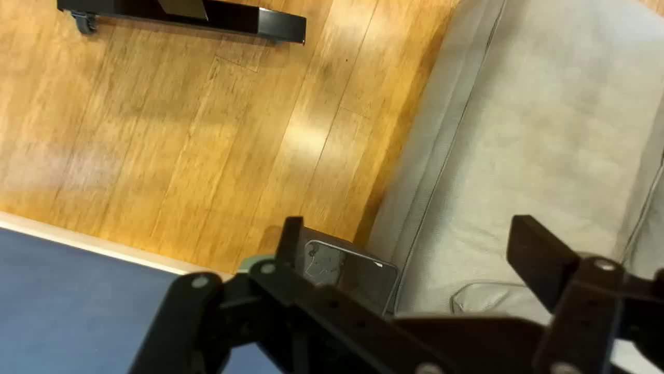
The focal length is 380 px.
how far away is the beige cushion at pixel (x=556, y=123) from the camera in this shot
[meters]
0.949 meters from the camera.
